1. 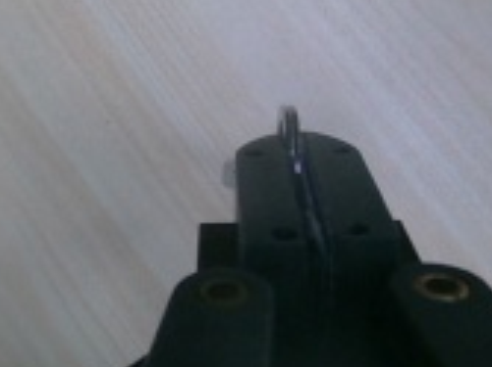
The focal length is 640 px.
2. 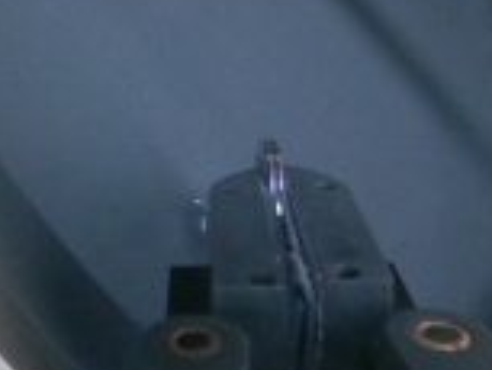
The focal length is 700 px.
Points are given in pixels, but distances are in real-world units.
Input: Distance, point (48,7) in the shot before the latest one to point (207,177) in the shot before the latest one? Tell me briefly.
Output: 7.3 cm
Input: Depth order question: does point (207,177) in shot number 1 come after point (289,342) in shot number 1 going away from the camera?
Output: yes
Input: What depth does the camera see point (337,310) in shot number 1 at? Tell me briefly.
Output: 8.4 cm or so.
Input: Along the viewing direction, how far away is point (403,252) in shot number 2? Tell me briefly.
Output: Roughly 17.3 cm.
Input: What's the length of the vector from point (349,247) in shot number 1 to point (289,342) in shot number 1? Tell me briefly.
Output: Best guess: 1.5 cm.
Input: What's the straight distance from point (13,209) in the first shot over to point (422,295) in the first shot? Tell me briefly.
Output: Looks like 15.8 cm.
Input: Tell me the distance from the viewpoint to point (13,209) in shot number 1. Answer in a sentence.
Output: That's 20.0 cm.
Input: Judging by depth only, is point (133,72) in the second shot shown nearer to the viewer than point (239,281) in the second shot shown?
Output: no
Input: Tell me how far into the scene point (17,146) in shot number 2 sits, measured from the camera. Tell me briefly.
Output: Maybe 16.3 cm.
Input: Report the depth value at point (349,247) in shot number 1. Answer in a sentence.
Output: It's about 8.3 cm away.
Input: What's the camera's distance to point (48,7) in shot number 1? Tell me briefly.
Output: Approximately 19.6 cm.
